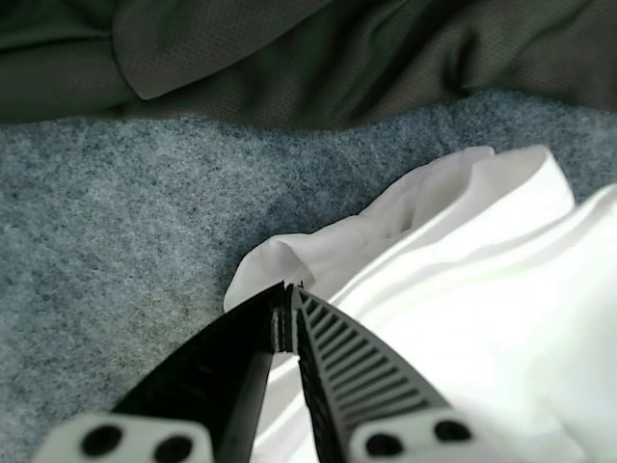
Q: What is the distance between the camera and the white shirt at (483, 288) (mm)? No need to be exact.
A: 151
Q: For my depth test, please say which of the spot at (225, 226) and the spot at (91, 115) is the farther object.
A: spot at (225, 226)
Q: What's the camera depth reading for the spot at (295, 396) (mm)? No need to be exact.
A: 160
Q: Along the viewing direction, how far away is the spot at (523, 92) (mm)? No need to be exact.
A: 144
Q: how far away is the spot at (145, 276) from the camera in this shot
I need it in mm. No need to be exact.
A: 157
